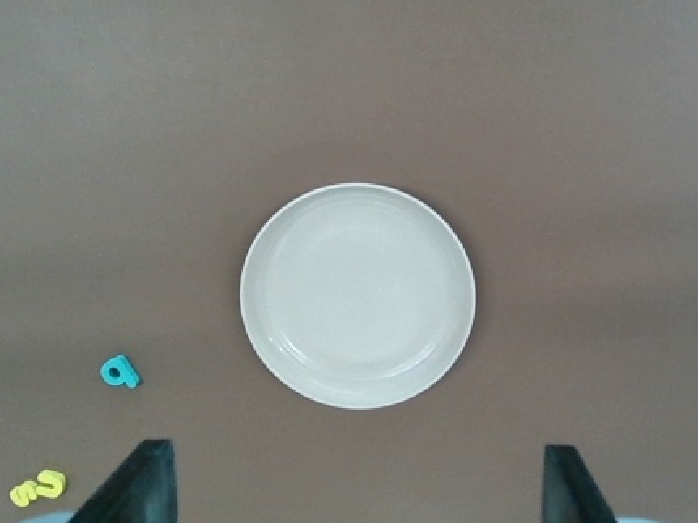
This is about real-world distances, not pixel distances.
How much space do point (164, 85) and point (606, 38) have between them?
0.366 m

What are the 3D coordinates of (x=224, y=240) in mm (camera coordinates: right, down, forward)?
(-108, -19, 560)

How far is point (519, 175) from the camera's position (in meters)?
0.516

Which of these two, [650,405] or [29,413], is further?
[29,413]

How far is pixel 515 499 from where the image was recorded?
590 millimetres

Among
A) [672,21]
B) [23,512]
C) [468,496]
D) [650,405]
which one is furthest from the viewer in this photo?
[23,512]

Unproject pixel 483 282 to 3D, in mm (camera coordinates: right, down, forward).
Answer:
(118, 18, 542)

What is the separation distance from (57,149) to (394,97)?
0.961ft

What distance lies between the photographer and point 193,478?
2.045 feet

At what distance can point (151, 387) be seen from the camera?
604 millimetres

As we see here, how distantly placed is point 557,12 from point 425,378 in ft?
1.069

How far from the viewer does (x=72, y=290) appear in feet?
1.928

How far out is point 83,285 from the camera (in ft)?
1.920

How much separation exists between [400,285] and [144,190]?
23.6 centimetres

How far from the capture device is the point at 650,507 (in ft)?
1.884

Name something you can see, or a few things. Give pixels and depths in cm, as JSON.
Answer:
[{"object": "beige plate", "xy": [360, 295], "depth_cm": 55.2}]

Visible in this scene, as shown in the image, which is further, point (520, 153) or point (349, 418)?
point (349, 418)

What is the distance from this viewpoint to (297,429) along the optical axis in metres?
0.598
